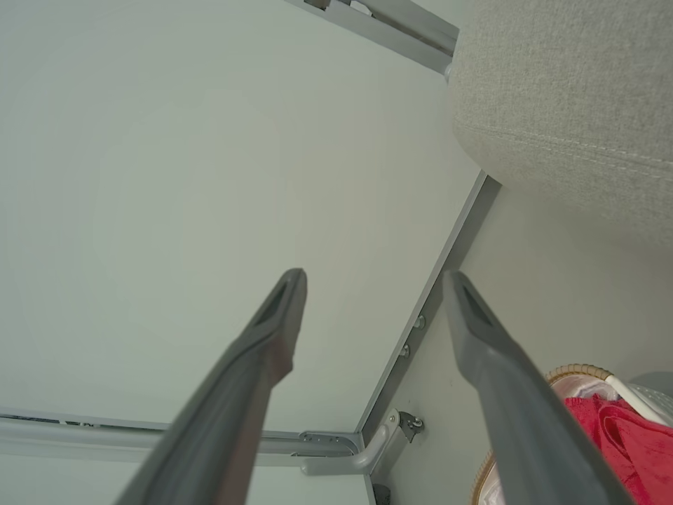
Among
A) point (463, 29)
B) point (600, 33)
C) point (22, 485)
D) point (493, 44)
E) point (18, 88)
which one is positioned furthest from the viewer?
point (22, 485)

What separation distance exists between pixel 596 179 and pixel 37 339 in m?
1.025

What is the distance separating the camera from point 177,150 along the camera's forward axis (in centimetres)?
66.5

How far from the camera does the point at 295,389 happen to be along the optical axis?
0.925 meters

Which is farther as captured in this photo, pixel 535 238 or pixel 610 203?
pixel 535 238

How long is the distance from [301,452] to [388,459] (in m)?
0.245

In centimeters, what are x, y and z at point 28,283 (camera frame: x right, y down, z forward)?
(-62.0, 6.3, 72.4)

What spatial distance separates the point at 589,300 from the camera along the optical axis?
0.477 m

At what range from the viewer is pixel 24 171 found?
2.121 feet

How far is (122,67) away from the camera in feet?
1.993

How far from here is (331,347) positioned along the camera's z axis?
88.0 cm

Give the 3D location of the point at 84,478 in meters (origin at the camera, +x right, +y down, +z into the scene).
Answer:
(-0.569, 0.508, 0.763)

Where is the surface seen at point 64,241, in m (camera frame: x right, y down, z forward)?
(-0.524, -0.020, 0.703)

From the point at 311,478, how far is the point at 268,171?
74.1cm

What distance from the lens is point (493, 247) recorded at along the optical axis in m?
0.732

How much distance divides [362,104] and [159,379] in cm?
78.7

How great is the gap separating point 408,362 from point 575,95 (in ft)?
2.962

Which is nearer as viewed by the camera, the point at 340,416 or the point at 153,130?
the point at 153,130

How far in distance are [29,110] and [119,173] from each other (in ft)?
0.524

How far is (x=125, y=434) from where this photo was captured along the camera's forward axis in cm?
85.7

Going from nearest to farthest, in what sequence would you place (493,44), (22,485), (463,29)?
(493,44) → (463,29) → (22,485)

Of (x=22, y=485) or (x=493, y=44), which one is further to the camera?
(x=22, y=485)

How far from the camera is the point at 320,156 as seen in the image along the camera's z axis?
689 millimetres
